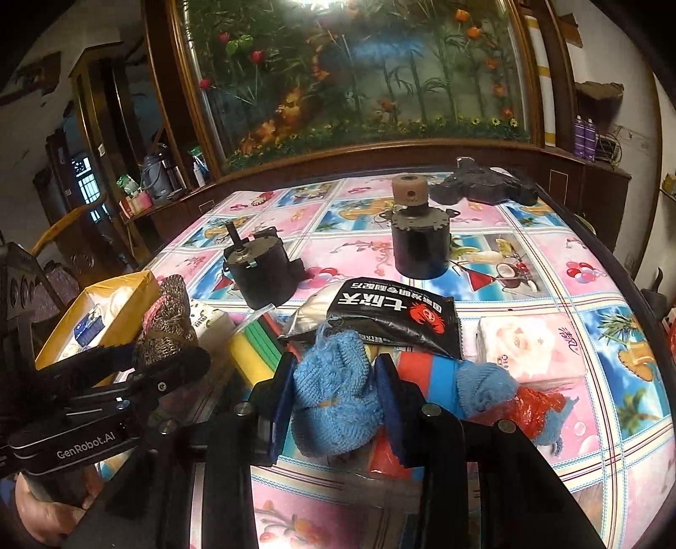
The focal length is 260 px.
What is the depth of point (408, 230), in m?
0.22
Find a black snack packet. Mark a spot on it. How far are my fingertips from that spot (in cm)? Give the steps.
Where the fingertips would meet: at (335, 362), depth ≈ 12.9 cm
Black snack packet: at (393, 317), depth ≈ 16.0 cm
Ahead = object depth − fingertip depth = 16.0 − 12.9 = 3.1 cm
Right of the fingertips ≈ 3.7 cm
Down from the fingertips ≈ -2.0 cm
Straight-line distance = √(ahead² + right² + down²) = √(3.1² + 3.7² + (-2.0)²) = 5.2 cm
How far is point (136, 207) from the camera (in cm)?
152.9
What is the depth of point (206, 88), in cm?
104.7
